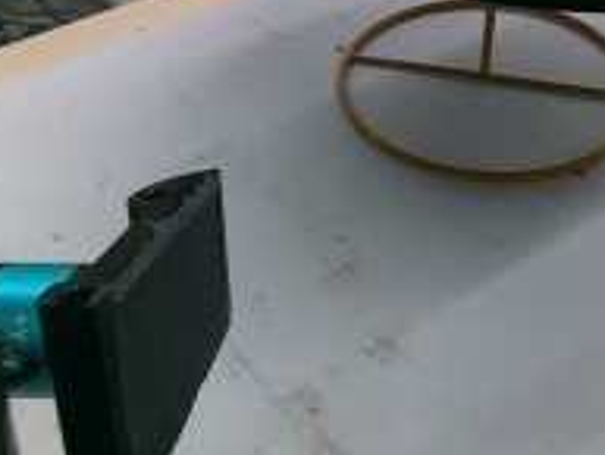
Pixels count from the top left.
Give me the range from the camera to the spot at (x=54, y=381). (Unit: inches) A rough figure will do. 3
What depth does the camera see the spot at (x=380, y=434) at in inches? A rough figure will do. 9
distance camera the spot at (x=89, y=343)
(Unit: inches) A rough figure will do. 3
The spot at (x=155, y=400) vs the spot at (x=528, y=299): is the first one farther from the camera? Nope.
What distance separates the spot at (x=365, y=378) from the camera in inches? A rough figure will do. 10
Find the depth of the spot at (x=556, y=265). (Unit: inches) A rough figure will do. 11
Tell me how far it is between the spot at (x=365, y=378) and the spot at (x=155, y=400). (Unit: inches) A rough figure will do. 7
